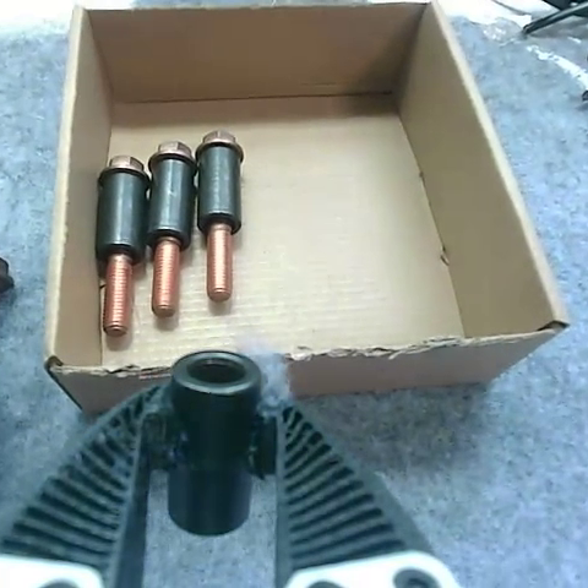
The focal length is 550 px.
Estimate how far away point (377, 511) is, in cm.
8.8
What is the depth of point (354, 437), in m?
0.197
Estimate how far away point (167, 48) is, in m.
0.240
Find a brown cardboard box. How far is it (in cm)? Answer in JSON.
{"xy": [391, 266], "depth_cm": 22.9}
